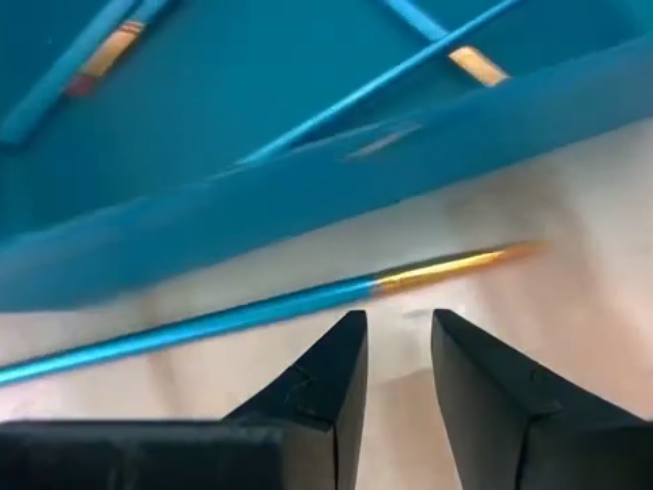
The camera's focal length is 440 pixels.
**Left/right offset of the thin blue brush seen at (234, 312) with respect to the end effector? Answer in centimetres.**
left by 5.1

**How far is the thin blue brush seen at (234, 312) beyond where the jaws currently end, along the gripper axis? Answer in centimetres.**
3.1

